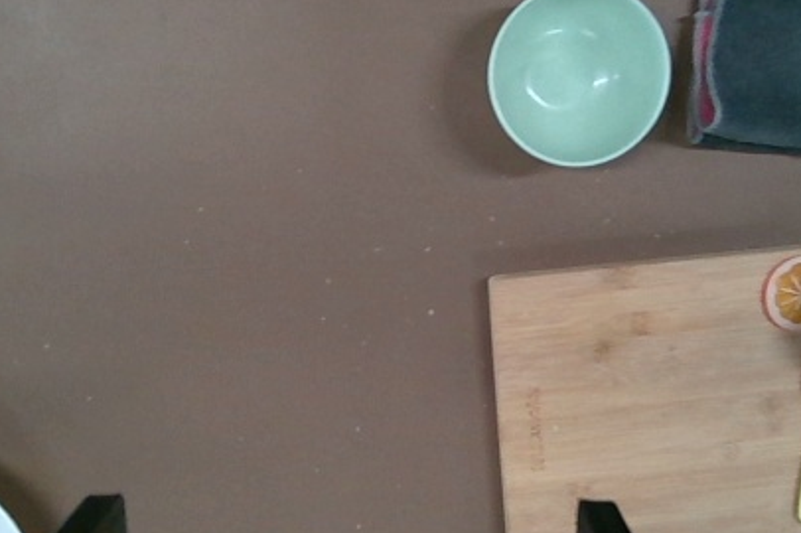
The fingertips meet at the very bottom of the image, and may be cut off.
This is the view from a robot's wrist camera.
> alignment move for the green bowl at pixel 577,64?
13.2 cm right, 13.9 cm up
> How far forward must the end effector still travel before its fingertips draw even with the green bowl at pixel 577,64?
38.6 cm
